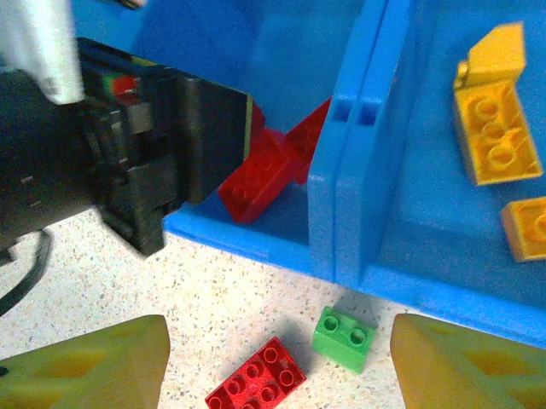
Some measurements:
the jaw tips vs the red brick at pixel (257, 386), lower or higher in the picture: higher
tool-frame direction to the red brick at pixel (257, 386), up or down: down
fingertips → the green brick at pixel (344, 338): 4.4 in
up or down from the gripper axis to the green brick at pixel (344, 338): down
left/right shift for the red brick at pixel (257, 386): left by 0.5 in
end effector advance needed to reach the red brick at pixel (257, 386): 2.7 in
